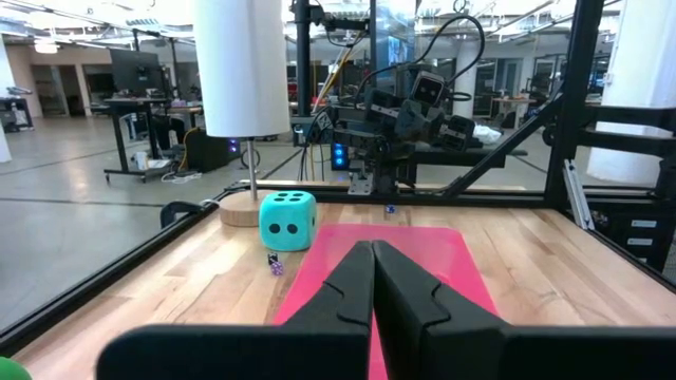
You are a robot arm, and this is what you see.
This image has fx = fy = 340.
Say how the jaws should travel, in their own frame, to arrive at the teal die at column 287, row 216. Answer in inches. 3.7 in left, 6.3 in down and 15.3 in forward
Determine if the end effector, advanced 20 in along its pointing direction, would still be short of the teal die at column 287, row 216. No
